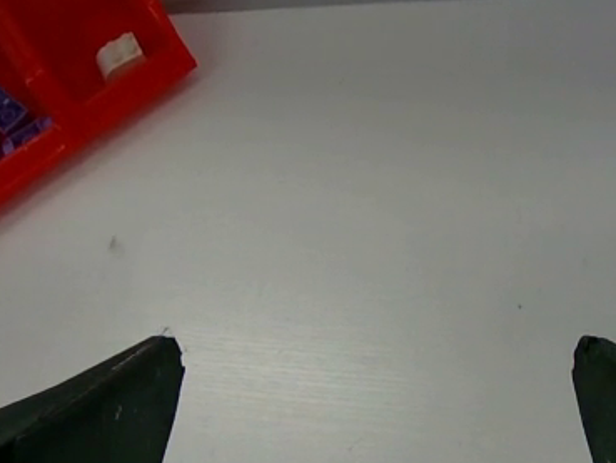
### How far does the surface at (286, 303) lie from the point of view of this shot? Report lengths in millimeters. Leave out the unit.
513

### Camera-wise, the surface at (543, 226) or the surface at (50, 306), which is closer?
surface at (543, 226)

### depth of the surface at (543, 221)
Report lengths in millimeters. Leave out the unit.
485

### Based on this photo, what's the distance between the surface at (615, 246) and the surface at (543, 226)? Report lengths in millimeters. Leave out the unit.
54

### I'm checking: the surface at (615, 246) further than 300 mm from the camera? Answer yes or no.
yes

